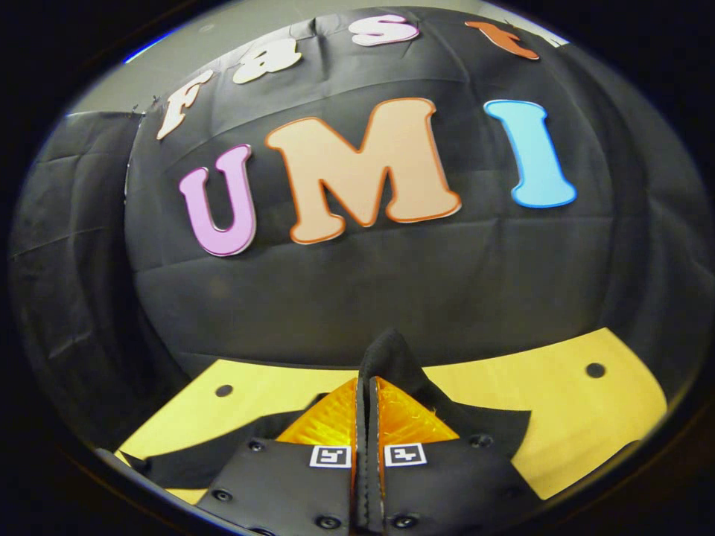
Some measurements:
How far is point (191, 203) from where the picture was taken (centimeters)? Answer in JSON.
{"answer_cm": 54.3}
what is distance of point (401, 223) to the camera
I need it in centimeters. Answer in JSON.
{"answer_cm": 45.3}
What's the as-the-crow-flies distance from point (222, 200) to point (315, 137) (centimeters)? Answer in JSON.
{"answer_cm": 28.3}
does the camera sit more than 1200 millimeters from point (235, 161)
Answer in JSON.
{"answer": false}
